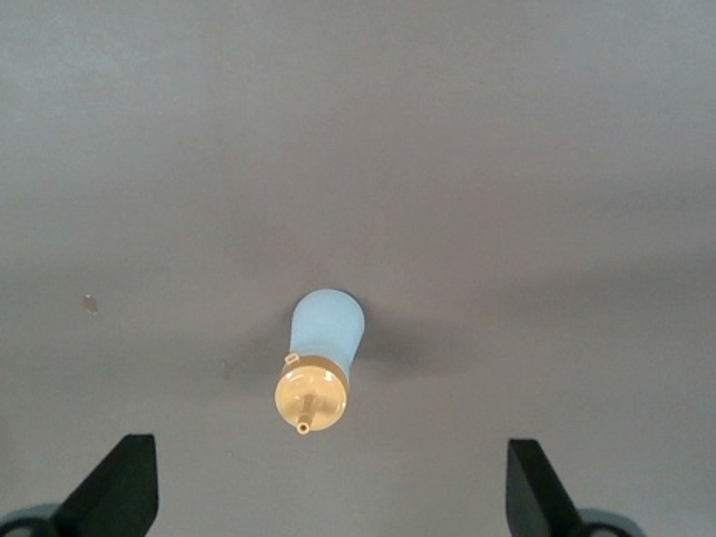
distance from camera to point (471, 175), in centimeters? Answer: around 55.5 centimeters
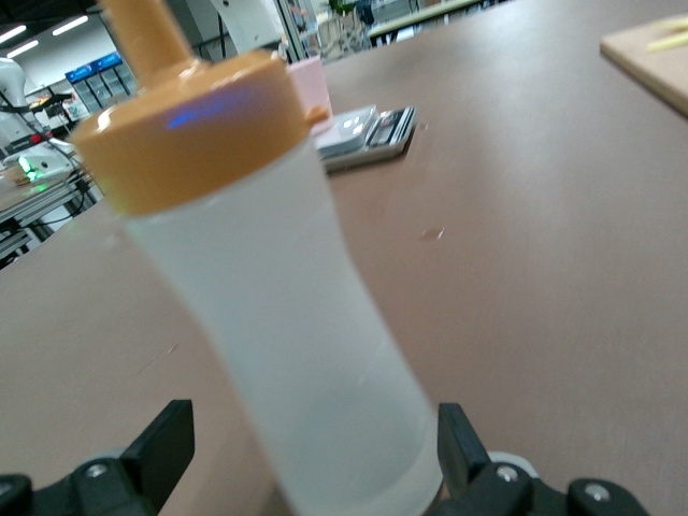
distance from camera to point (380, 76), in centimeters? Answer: around 99.6 centimeters
